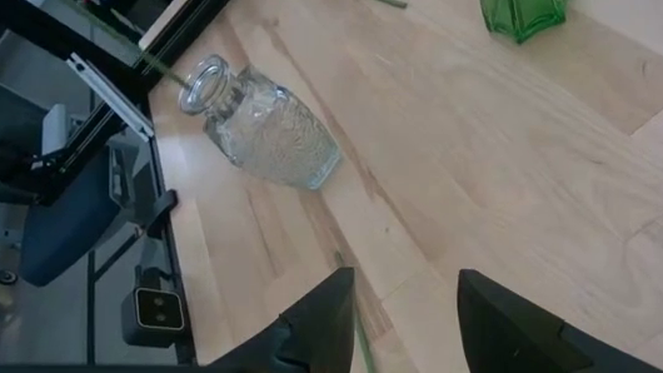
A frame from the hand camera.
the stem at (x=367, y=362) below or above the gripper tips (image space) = Below.
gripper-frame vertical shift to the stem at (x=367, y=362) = 5 in down.
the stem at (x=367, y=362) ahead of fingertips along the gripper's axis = 5 in.
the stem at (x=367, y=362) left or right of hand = Left.
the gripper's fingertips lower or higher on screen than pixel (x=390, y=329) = Higher.
